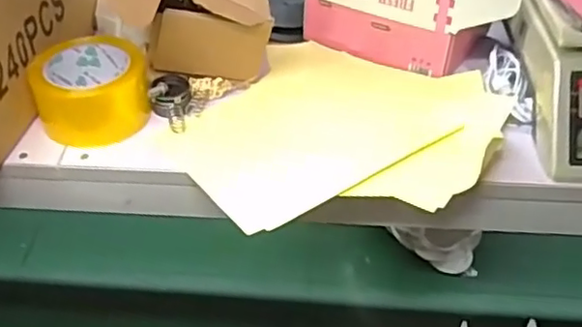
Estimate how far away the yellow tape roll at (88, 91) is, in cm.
59.4
